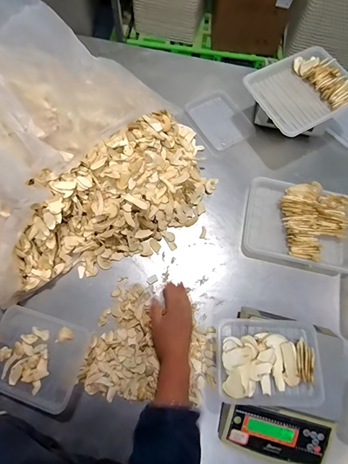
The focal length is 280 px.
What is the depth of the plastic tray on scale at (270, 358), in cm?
49.4
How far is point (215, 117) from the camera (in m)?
0.790
